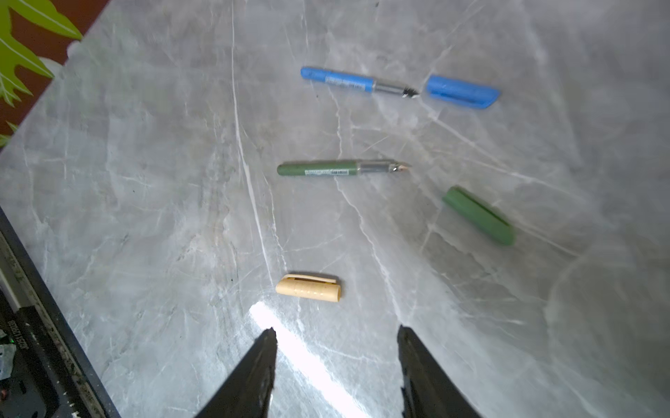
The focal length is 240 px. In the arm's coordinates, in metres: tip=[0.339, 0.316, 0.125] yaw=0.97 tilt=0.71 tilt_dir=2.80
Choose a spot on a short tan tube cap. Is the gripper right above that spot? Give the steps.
Short tan tube cap: pixel (296, 285)
Going straight down, the gripper lands at: (363, 301)
Error right in the image ≈ -0.058 m
Error up in the image ≈ 0.012 m
Image right, in the arm's axes = (cos(yaw), sin(yaw)) = (cos(0.97), sin(0.97)) = (0.565, 0.825)
Image up, in the arm's axes = (-sin(yaw), cos(yaw)) = (-0.825, 0.565)
Move = error right × image right + error up × image up = -0.058 × (0.565, 0.825) + 0.012 × (-0.825, 0.565) = (-0.043, -0.041) m
New position = tip + move = (0.339, 0.316) + (-0.043, -0.041) = (0.296, 0.275) m
Distance to move = √((-0.043)² + (-0.041)²) = 0.059 m
Lined up (within 0.02 m)? 0.059 ≥ 0.02, so no
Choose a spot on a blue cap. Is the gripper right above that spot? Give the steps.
Blue cap: pixel (475, 96)
Going straight down, the gripper lands at: (363, 301)
Error right in the image ≈ 0.101 m
Error up in the image ≈ 0.161 m
Image right, in the arm's axes = (cos(yaw), sin(yaw)) = (cos(0.97), sin(0.97)) = (0.565, 0.825)
Image up, in the arm's axes = (-sin(yaw), cos(yaw)) = (-0.825, 0.565)
Move = error right × image right + error up × image up = 0.101 × (0.565, 0.825) + 0.161 × (-0.825, 0.565) = (-0.076, 0.174) m
New position = tip + move = (0.339, 0.316) + (-0.076, 0.174) = (0.263, 0.490) m
Distance to move = √((-0.076)² + 0.174²) = 0.190 m
Lined up (within 0.02 m)? 0.190 ≥ 0.02, so no
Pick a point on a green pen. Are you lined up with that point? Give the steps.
Green pen: pixel (343, 167)
Going straight down, the gripper lands at: (363, 301)
Error right in the image ≈ -0.015 m
Error up in the image ≈ 0.110 m
Image right, in the arm's axes = (cos(yaw), sin(yaw)) = (cos(0.97), sin(0.97)) = (0.565, 0.825)
Image up, in the arm's axes = (-sin(yaw), cos(yaw)) = (-0.825, 0.565)
Move = error right × image right + error up × image up = -0.015 × (0.565, 0.825) + 0.110 × (-0.825, 0.565) = (-0.099, 0.050) m
New position = tip + move = (0.339, 0.316) + (-0.099, 0.050) = (0.240, 0.366) m
Distance to move = √((-0.099)² + 0.050²) = 0.111 m
Lined up (within 0.02 m)? 0.111 ≥ 0.02, so no
